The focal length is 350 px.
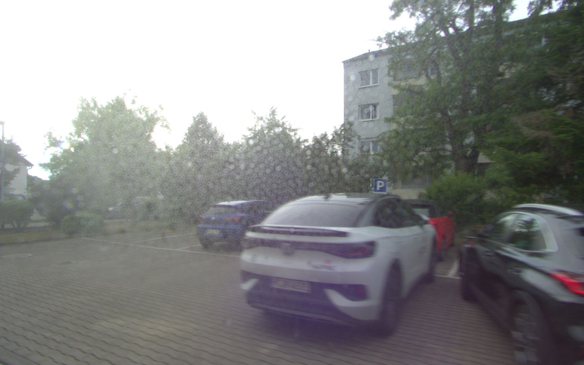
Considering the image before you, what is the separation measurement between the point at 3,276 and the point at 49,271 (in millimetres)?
792

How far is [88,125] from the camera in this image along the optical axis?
13860 mm

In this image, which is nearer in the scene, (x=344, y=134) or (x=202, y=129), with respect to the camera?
(x=344, y=134)

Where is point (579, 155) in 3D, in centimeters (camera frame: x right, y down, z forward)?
(794, -70, 1006)

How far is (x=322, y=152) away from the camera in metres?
14.4

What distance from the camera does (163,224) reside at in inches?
677

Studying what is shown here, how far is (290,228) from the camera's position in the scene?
12.5ft

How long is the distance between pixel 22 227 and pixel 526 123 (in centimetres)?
1920

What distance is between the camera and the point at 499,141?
507 inches

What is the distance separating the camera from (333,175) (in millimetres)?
14591

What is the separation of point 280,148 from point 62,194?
12949 millimetres

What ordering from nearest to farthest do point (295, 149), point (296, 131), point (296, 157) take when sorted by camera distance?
point (295, 149)
point (296, 157)
point (296, 131)

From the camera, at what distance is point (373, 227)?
4.06 m

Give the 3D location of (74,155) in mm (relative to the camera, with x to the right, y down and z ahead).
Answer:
(-9427, -1122, 14979)

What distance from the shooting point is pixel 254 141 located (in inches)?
919

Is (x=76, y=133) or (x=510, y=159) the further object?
(x=76, y=133)

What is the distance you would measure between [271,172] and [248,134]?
15.0ft

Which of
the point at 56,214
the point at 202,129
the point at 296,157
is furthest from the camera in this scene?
the point at 202,129

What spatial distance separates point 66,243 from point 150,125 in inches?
211

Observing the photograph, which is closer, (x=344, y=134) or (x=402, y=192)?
(x=344, y=134)

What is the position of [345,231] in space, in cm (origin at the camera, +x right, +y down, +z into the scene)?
(55, 49, 364)

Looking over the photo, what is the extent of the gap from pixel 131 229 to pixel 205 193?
4.55 m

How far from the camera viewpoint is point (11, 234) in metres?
12.5
